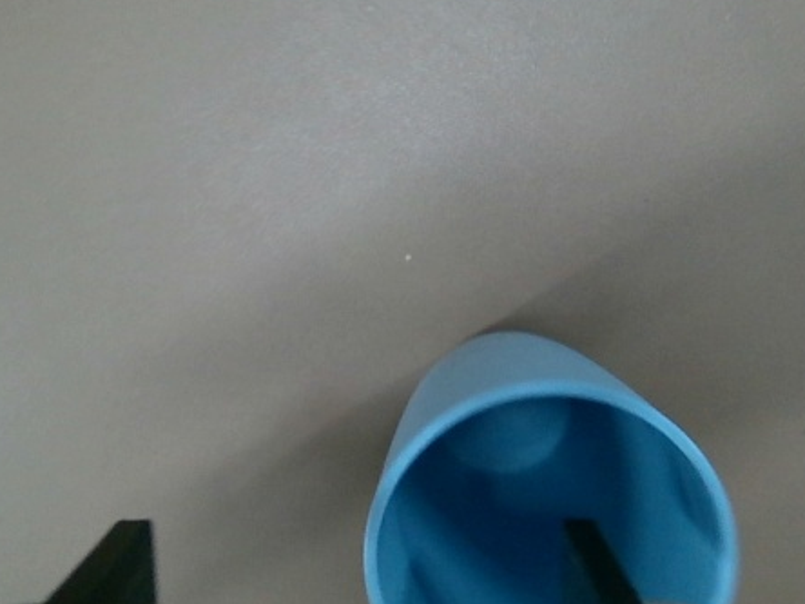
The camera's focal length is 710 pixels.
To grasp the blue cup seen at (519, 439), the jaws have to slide right.
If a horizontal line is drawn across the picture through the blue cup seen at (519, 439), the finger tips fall below it.
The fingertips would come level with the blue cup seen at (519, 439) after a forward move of 8.3 centimeters.
